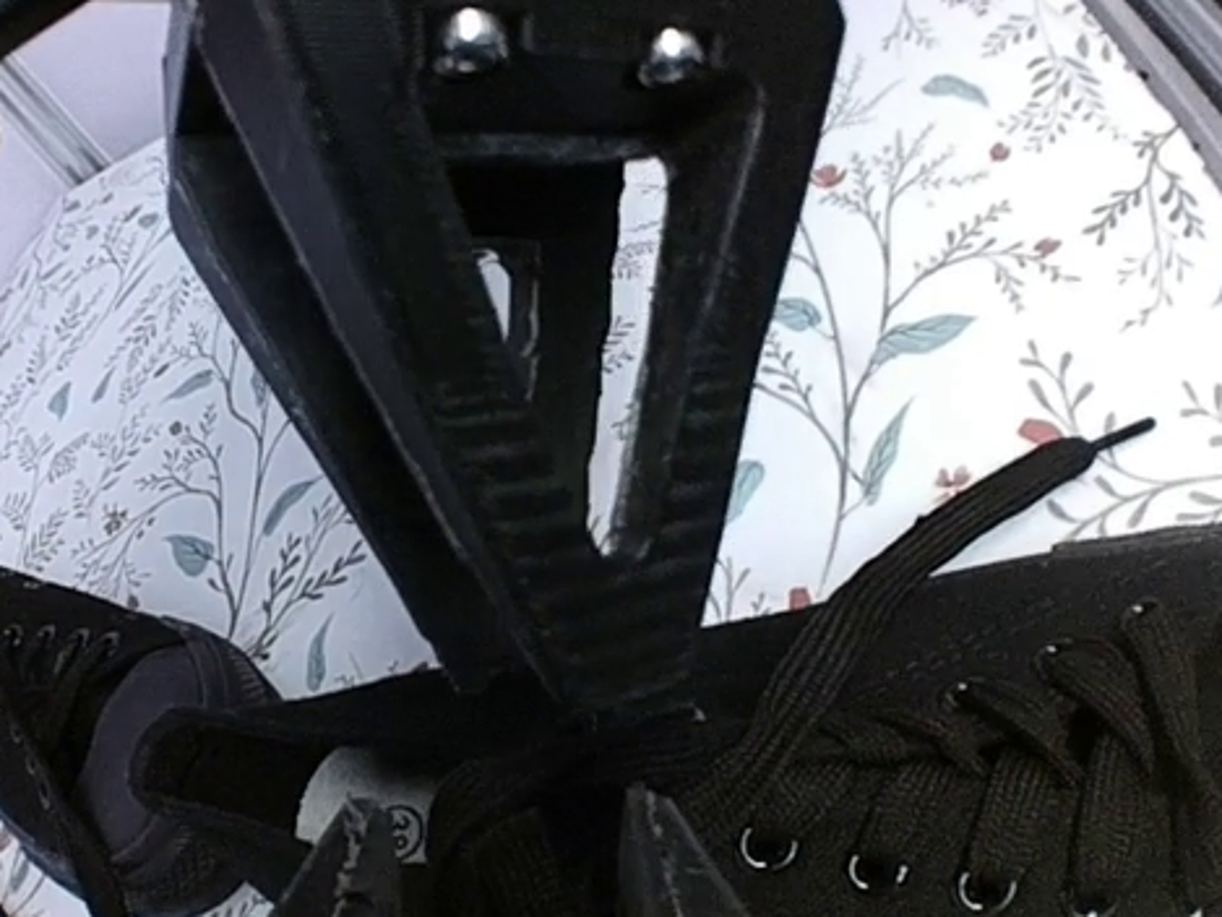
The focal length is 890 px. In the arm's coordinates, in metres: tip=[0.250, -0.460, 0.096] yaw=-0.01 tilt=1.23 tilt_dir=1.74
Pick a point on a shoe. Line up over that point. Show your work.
Shoe: pixel (1030, 788)
Going straight down, the gripper lands at: (584, 868)
Gap right in the picture ≈ 0.062 m
Gap up in the picture ≈ 0.002 m
Picture right, in the arm's axes = (cos(yaw), sin(yaw)) = (cos(-0.01), sin(-0.01)) = (1.000, -0.010)
Picture up, in the arm's axes = (-sin(yaw), cos(yaw)) = (0.010, 1.000)
Move = gap right × picture right + gap up × picture up = 0.062 × (1.000, -0.010) + 0.002 × (0.010, 1.000) = (0.062, 0.001) m
Target = tip + move = (0.250, -0.460) + (0.062, 0.001) = (0.312, -0.459) m
Length of the move = √(0.062² + 0.001²) = 0.062 m
Lined up before the move (within 0.02 m)? 0.062 ≥ 0.02, so no
